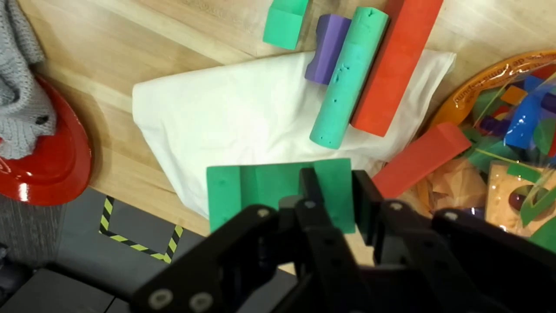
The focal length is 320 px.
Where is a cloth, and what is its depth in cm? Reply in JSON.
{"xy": [28, 114], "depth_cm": 43.9}
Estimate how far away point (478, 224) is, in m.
0.115
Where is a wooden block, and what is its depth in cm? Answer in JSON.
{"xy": [443, 142], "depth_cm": 34.4}
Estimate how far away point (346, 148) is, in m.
0.424
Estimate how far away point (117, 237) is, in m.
2.006
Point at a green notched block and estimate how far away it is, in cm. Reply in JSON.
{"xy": [286, 29], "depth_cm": 32.9}
